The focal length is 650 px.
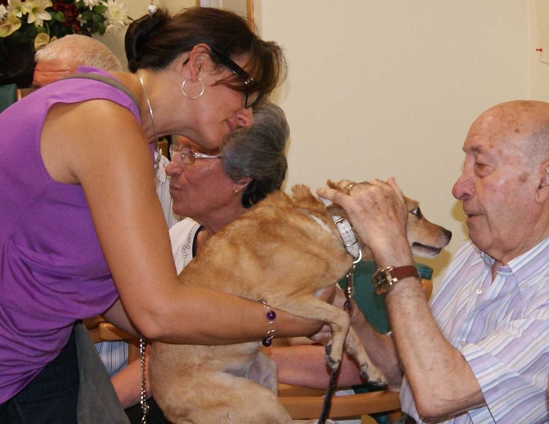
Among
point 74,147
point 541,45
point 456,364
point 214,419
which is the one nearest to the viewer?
point 74,147

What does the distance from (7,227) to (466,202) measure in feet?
3.37

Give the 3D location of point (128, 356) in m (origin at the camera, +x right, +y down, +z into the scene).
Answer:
(-0.53, 0.52, 2.35)

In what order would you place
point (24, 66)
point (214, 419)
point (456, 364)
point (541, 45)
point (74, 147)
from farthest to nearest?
point (24, 66) → point (541, 45) → point (214, 419) → point (456, 364) → point (74, 147)

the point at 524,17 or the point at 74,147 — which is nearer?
the point at 74,147

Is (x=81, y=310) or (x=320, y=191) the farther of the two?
(x=320, y=191)

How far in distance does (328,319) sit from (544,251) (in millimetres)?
570

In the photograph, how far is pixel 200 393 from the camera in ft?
5.47

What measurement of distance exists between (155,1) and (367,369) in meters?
3.74

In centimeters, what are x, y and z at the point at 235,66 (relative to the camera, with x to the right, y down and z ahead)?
(-9, -33, 148)

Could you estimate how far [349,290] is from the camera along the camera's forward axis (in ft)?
5.66

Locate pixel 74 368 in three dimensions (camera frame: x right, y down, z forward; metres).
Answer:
(-0.47, 0.37, 1.54)

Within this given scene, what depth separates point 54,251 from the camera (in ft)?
4.10

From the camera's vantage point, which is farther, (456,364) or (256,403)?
(256,403)

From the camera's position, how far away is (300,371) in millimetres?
2006

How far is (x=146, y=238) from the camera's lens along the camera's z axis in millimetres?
1145

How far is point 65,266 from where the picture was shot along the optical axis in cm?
126

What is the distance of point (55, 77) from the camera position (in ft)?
8.84

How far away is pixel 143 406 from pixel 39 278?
0.70m

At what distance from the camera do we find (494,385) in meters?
1.35

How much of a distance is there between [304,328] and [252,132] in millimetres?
786

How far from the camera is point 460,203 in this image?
2820mm

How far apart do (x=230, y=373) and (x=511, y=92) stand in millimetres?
1799
